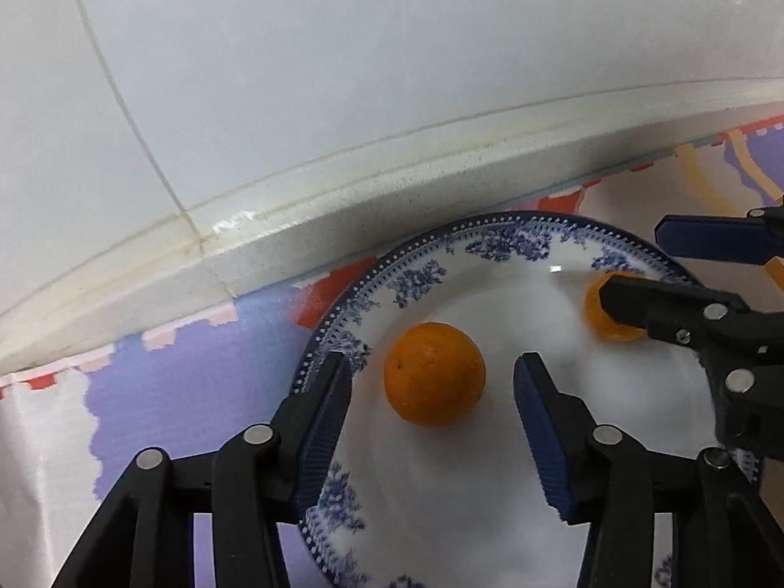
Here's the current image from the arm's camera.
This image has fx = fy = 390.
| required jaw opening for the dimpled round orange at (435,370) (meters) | 0.038 |
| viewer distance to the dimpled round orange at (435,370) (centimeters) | 13.4 |
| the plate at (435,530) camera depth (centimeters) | 12.3 |
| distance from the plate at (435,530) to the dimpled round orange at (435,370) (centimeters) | 6.5 |
